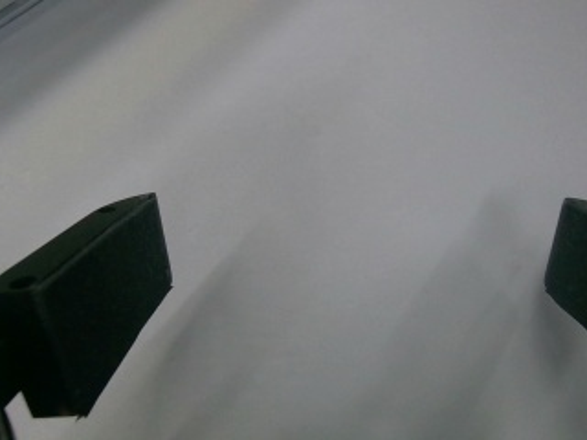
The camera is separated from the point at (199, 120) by 0.141 meters.
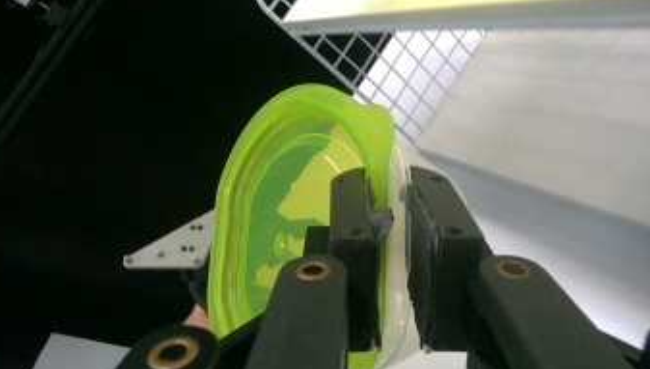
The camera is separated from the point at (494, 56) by 0.416 meters.
